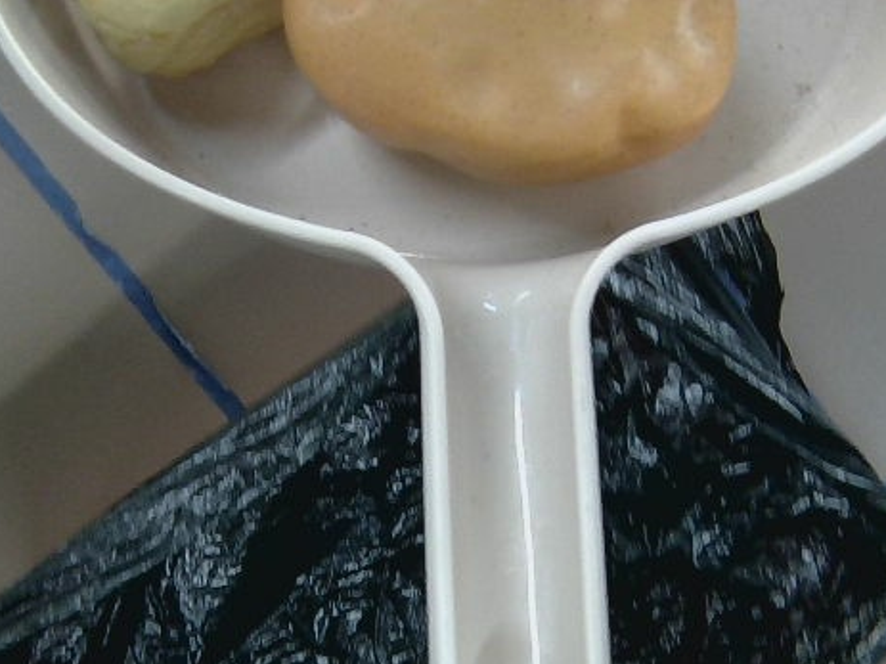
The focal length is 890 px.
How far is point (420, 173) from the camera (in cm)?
21.9
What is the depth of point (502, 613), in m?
0.16
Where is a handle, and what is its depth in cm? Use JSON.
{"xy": [509, 423], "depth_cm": 16.2}
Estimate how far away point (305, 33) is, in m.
0.20
